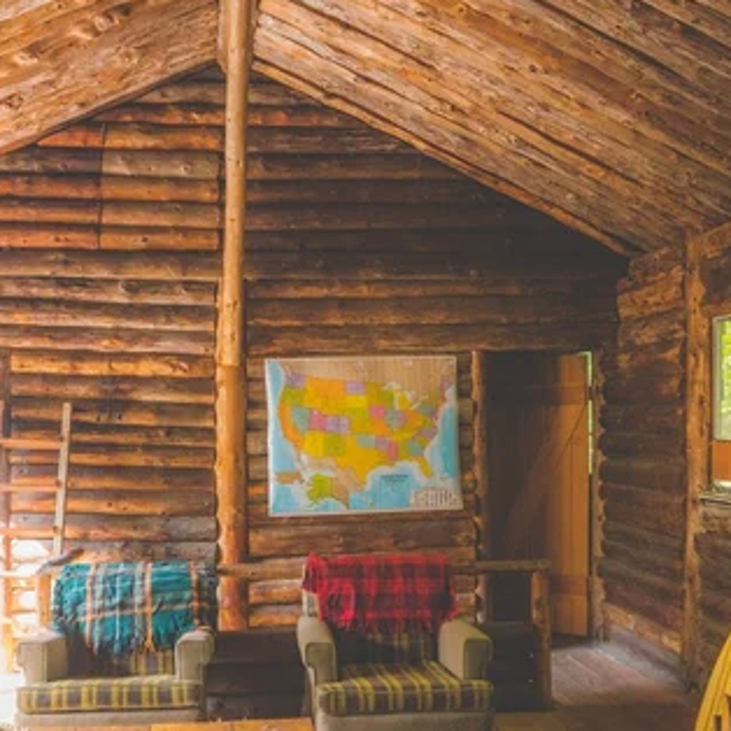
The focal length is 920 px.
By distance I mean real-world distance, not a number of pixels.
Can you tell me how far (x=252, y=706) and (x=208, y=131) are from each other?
427 centimetres

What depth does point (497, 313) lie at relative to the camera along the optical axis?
757cm

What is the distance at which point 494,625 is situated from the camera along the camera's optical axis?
631 cm

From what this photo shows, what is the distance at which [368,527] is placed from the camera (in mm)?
7380

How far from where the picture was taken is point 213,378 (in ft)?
23.9

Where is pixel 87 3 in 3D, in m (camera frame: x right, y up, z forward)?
(-1.61, 2.09, 5.19)

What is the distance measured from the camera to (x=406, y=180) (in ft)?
24.3

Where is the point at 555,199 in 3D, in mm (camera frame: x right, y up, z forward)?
(1405, 1251, 7196)

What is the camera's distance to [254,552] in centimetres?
721

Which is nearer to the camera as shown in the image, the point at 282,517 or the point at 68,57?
the point at 68,57

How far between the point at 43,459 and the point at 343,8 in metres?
4.05

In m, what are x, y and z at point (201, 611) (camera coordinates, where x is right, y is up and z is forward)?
(-0.99, -1.48, 5.41)

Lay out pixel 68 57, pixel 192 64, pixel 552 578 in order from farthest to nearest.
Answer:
pixel 552 578 > pixel 192 64 > pixel 68 57

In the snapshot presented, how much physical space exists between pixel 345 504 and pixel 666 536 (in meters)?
2.38

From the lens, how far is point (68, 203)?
23.0 feet

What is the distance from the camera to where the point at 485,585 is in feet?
25.3

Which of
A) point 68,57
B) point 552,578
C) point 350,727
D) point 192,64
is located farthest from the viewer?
point 552,578

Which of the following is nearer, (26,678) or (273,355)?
(26,678)

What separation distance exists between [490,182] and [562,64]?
91.5 inches

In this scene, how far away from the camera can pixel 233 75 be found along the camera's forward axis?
17.9 feet

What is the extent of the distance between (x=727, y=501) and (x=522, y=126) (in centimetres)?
277

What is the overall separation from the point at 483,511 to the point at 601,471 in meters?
1.14

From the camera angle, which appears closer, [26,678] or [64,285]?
[26,678]
